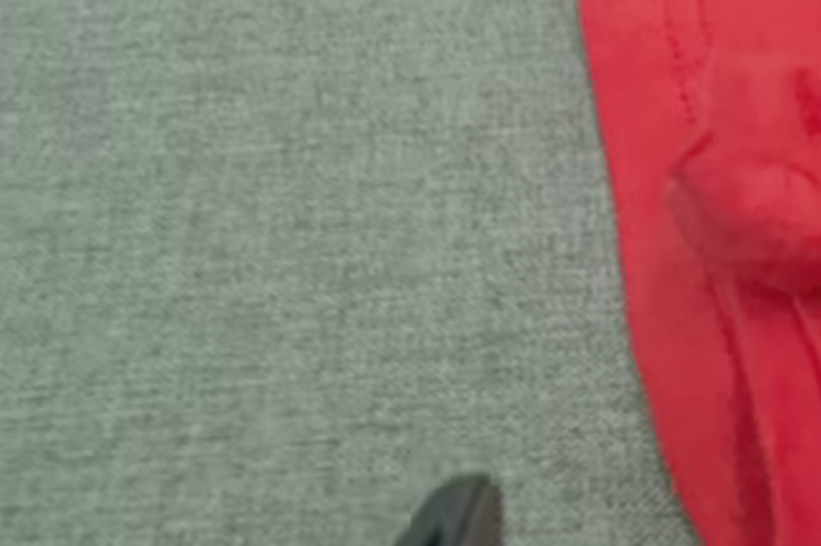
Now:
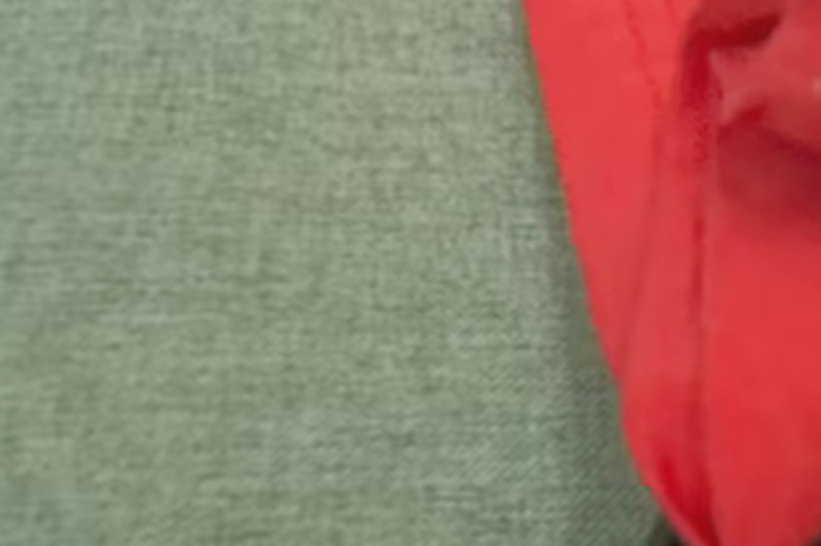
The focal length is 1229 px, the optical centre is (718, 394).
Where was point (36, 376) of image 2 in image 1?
out of view
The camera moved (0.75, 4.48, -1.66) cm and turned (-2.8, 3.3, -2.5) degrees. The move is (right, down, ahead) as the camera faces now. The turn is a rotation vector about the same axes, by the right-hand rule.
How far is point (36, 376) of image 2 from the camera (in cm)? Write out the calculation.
Match in image 1: out of view, so can't triangulate
Estimated depth ≈ 11.9 cm
